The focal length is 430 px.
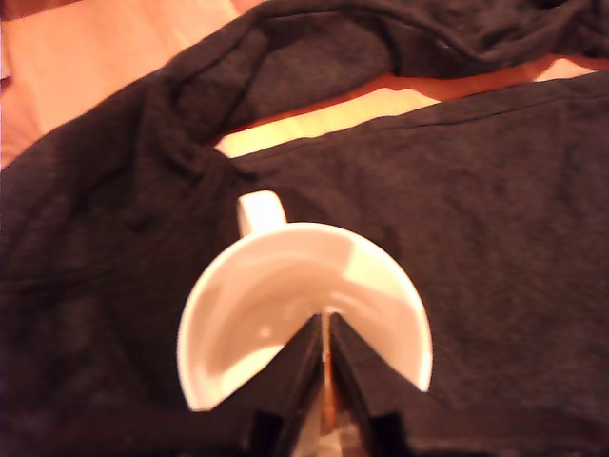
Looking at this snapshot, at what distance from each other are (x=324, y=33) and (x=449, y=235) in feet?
0.491

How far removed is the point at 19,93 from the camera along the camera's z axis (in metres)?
0.251

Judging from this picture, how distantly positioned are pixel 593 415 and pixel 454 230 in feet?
0.376

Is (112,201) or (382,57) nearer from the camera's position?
(112,201)

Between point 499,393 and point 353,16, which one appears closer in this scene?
point 499,393

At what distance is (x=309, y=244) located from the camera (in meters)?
0.162

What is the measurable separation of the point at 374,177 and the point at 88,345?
172 mm

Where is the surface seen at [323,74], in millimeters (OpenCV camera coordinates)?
(10, -100, 274)

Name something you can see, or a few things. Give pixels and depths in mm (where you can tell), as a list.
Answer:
- orange capsule (326, 396)
- cloth (476, 220): 253 mm
- cup (276, 305): 194 mm

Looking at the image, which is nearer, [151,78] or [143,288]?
[143,288]

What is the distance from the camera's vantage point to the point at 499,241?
9.82 inches

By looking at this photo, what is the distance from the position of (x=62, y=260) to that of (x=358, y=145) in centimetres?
17.0

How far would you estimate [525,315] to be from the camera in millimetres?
233

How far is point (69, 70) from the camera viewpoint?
26.3cm

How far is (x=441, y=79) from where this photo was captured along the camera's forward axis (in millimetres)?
300

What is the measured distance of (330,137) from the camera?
0.260 meters

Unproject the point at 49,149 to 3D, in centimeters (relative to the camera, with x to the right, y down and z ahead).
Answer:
(-12.0, -3.9, 20.1)

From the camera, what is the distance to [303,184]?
246 mm
